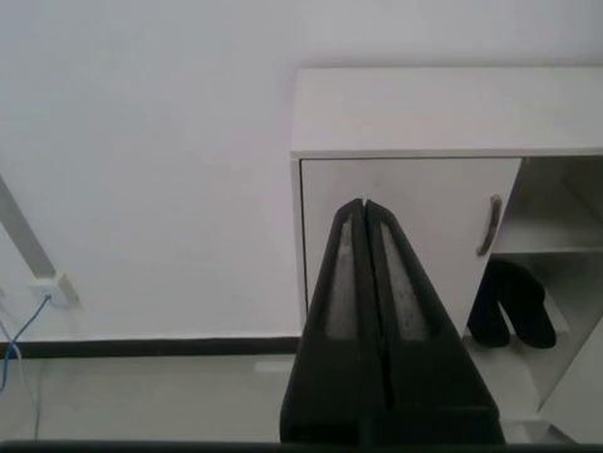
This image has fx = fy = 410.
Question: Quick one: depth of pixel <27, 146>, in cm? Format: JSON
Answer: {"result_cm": 69.1}

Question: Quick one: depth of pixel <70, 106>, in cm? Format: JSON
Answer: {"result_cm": 64.6}

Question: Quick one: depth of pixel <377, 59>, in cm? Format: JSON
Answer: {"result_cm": 59.2}

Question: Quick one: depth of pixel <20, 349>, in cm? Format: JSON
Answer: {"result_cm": 102.7}

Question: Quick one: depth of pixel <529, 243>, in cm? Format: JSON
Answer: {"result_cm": 55.8}

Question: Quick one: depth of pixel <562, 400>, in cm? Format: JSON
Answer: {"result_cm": 69.3}

